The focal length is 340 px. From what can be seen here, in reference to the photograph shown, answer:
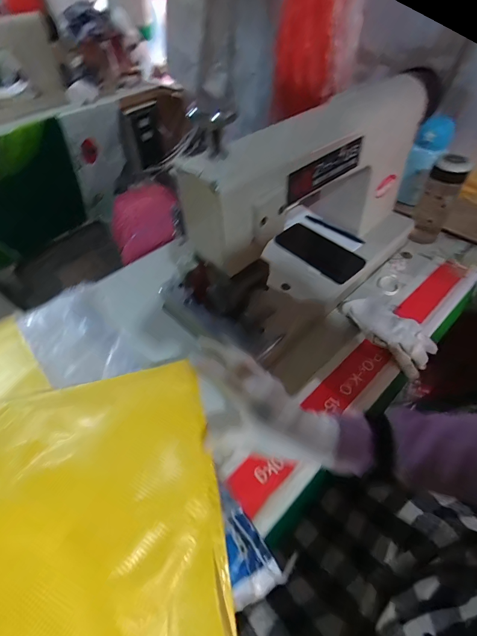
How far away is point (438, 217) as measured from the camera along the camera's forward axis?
70.5cm

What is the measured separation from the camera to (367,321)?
1.862 feet

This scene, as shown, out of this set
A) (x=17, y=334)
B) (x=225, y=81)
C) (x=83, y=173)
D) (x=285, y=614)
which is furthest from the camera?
(x=83, y=173)

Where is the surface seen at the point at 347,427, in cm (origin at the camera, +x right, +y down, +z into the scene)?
(11.4, 11.5, 35.5)

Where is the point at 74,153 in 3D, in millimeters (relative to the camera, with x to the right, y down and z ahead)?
(-750, -752, 1547)

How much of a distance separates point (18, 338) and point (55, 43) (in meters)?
1.683

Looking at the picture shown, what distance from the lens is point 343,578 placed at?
46.1 centimetres

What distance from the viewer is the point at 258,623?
421 mm

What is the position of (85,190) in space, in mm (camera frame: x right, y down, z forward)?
(-753, -629, 1672)

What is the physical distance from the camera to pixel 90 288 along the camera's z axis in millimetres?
675

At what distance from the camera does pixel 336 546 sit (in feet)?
1.649

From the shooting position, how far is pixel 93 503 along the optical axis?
12.51 inches

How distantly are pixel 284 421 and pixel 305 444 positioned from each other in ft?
0.103

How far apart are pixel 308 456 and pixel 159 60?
7.718 ft

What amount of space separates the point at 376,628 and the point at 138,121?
1.940m

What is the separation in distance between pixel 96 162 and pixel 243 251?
58.79 inches

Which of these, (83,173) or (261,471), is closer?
(261,471)

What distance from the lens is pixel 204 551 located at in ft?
0.943

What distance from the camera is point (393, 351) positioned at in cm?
54.7

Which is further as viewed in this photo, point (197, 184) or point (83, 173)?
point (83, 173)

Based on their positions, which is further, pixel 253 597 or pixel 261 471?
pixel 261 471

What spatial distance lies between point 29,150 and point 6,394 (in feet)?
4.847

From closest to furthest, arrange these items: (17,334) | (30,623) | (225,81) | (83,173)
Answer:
(30,623) → (17,334) → (225,81) → (83,173)
